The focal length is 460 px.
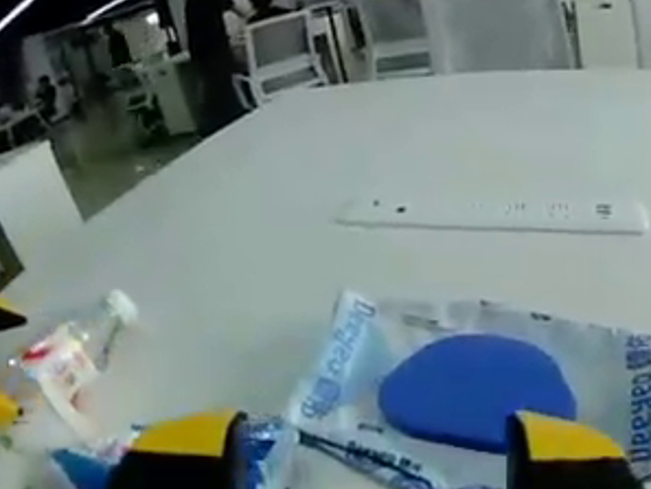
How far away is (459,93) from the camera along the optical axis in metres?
0.773

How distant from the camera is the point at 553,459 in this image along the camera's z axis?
0.080m

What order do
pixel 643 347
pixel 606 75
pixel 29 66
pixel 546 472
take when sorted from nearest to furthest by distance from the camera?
pixel 546 472 < pixel 643 347 < pixel 606 75 < pixel 29 66

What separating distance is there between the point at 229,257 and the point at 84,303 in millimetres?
177

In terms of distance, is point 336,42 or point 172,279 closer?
point 172,279

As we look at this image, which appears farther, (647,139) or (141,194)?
(141,194)

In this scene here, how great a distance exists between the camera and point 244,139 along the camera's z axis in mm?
838

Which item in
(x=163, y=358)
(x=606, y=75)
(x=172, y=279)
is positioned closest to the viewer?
(x=163, y=358)

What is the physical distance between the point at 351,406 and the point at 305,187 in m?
0.354

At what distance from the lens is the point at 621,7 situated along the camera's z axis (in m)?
2.123

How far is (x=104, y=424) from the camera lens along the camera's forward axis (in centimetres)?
29.6

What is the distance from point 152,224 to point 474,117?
48.9 centimetres

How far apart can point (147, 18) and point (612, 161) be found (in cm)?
640.7

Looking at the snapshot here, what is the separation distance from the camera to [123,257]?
0.526 metres

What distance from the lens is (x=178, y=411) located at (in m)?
0.298

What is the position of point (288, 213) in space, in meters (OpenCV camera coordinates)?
(-0.042, -0.034, 0.515)

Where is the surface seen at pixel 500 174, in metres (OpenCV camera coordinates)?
(0.191, -0.076, 0.473)

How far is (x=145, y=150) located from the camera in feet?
14.218

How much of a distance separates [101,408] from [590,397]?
1.096 feet

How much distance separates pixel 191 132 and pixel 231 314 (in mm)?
4157

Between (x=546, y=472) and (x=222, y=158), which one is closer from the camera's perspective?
(x=546, y=472)

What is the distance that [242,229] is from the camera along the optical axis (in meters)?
0.512

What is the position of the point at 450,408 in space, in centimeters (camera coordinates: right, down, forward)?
(6.7, 9.1, 23.4)
